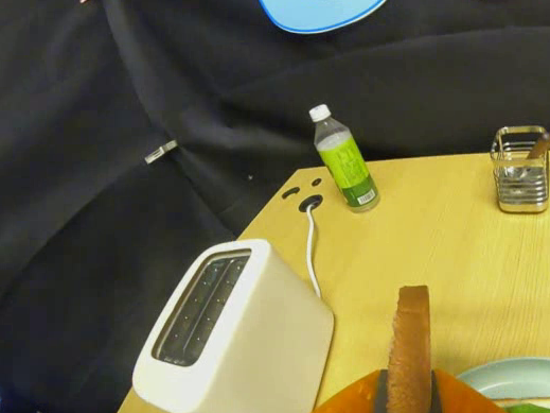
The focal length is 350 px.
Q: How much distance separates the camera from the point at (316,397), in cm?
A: 31.6
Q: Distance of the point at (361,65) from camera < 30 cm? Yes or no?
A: No.
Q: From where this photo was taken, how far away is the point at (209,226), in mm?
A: 1088
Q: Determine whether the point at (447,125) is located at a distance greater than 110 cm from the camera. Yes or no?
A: No.
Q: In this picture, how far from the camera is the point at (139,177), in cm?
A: 94.5
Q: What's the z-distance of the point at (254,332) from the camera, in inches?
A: 11.2
